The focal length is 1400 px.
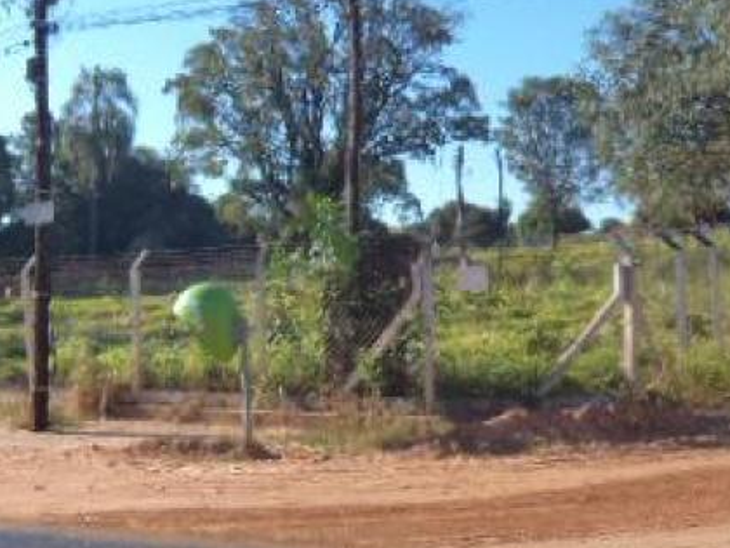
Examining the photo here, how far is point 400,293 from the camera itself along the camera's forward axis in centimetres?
1627

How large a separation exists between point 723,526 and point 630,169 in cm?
2177

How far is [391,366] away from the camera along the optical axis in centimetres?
1608

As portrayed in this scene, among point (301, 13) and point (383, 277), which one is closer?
point (383, 277)

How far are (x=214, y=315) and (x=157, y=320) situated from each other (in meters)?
5.30

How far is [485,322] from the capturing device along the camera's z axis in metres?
25.3

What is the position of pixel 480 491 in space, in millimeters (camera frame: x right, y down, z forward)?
(963, 1827, 11913)

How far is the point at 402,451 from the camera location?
47.3 ft

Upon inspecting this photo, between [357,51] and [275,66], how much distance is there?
143 ft

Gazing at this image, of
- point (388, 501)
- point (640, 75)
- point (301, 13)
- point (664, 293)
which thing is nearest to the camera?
point (388, 501)

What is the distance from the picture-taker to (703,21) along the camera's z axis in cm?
2866

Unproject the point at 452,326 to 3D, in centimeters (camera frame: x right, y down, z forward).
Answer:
(147, 88, 2392)

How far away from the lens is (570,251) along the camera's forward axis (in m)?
52.1

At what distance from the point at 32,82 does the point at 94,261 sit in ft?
12.1

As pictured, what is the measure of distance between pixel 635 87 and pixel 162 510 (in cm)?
2147

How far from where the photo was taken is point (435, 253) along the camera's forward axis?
16.2 meters

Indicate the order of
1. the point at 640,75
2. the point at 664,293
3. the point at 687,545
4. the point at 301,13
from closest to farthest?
the point at 687,545 → the point at 664,293 → the point at 640,75 → the point at 301,13

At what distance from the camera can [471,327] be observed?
2404cm

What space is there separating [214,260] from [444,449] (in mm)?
5123

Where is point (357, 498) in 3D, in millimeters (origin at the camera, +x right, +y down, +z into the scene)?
(-72, 1874, 11751)

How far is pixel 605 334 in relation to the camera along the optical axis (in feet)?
65.2

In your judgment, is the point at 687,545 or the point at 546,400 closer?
the point at 687,545
